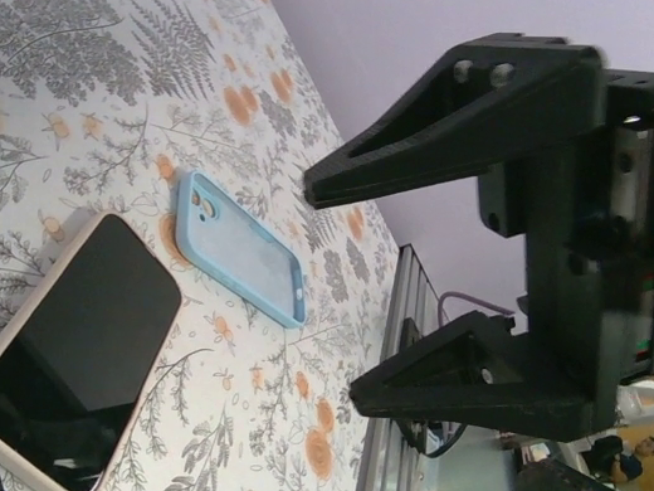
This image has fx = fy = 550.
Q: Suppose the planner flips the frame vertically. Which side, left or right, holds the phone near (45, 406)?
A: left
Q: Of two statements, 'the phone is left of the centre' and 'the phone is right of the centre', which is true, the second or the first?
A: the first
